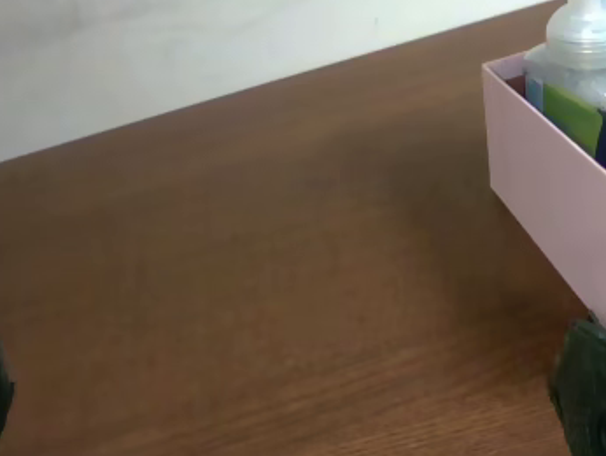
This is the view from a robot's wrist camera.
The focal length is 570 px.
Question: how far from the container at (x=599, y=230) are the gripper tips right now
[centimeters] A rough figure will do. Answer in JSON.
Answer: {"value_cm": 21}

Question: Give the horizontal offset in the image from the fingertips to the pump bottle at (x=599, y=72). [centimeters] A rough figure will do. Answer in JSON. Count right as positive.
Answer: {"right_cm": 15}

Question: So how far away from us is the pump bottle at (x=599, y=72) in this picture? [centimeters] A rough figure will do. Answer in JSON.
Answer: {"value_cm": 27}

